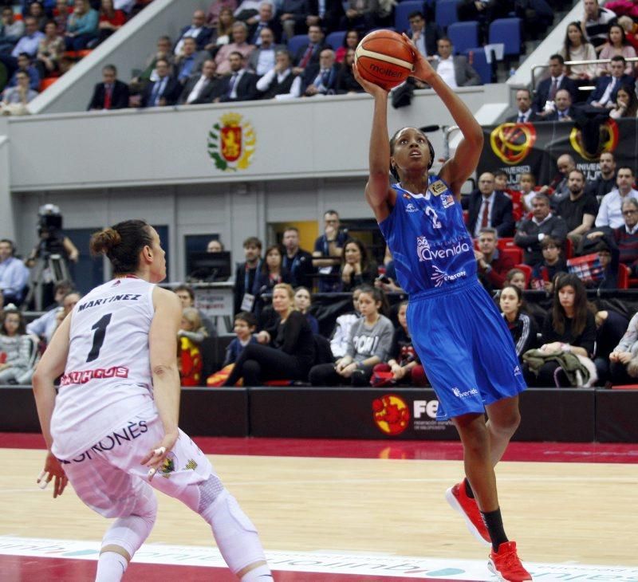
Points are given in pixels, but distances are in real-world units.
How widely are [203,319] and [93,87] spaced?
8781mm

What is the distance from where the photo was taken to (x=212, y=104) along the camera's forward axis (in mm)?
18031

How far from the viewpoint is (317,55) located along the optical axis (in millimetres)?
17531

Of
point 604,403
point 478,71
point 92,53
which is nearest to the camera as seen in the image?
point 604,403

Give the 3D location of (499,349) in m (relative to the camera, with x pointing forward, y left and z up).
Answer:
(5.06, -0.77, -0.25)

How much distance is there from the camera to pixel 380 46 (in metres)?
5.18

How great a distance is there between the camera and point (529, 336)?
10266 mm

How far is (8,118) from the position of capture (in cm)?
1933

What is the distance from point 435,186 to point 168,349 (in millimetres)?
1749

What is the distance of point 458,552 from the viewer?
17.9 ft

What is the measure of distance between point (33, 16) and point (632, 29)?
438 inches

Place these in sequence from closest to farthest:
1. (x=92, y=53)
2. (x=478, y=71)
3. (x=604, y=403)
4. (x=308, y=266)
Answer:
1. (x=604, y=403)
2. (x=308, y=266)
3. (x=478, y=71)
4. (x=92, y=53)

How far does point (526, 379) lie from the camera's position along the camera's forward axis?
10.1 m

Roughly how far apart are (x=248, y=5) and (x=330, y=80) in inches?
127

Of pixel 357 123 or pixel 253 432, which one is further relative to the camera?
pixel 357 123

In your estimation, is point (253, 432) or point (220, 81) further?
point (220, 81)

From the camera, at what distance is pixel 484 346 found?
16.6ft

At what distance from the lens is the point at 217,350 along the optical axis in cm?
1260

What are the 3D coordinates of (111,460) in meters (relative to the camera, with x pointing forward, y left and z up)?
(3.81, 0.66, -0.54)

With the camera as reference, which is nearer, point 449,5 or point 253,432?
point 253,432

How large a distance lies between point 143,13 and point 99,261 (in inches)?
176

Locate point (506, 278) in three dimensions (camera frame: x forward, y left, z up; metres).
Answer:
(10.91, -1.71, 0.11)

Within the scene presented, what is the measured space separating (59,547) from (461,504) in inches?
78.0
